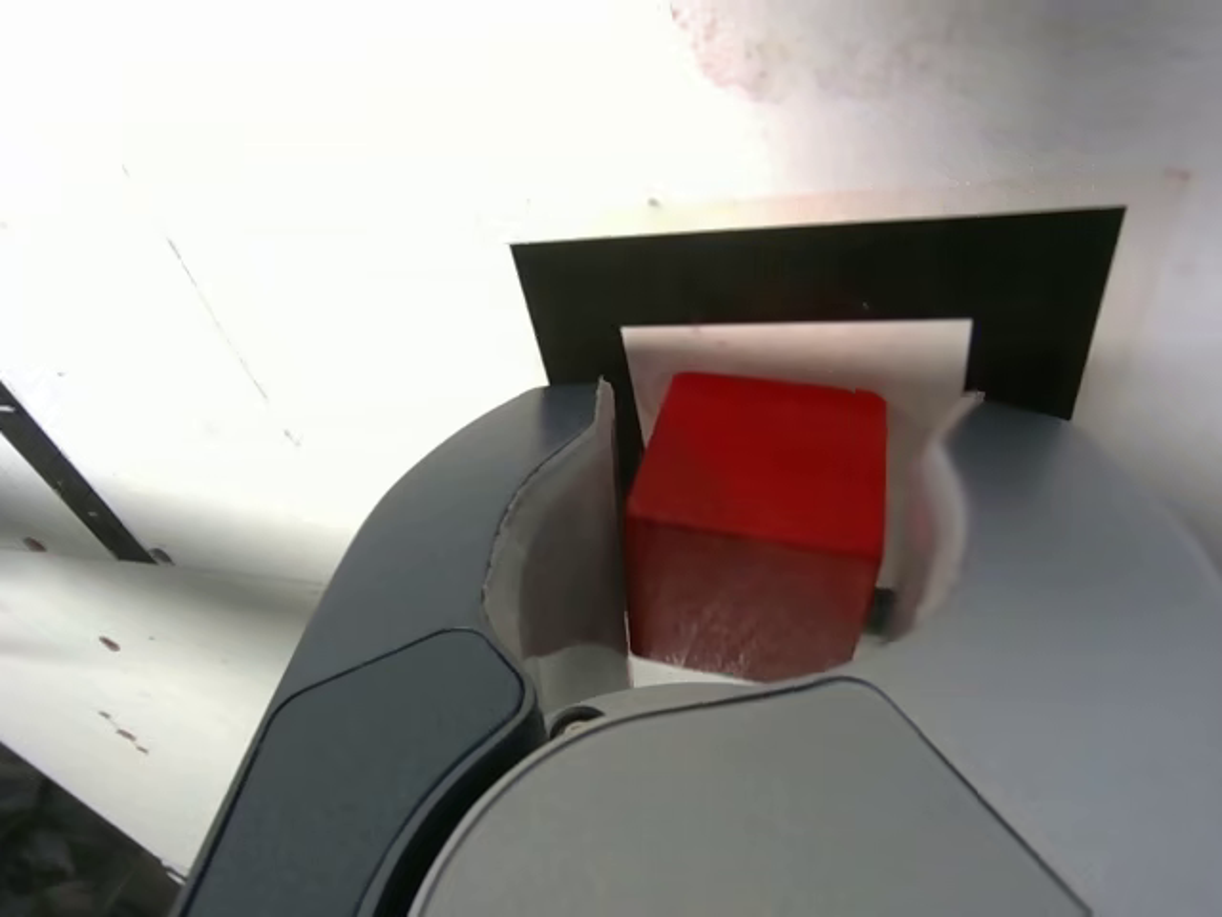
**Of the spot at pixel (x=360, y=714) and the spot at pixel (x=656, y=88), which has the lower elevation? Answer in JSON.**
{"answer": "spot at pixel (x=656, y=88)"}

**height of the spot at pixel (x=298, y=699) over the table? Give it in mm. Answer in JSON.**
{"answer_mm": 91}

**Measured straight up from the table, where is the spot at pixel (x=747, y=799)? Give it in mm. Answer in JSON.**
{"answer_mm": 94}

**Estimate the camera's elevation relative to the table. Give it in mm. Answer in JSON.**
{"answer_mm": 119}

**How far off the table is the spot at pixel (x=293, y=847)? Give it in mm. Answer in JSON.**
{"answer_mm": 104}

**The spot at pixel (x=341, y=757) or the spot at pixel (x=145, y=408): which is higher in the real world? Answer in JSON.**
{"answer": "spot at pixel (x=341, y=757)"}

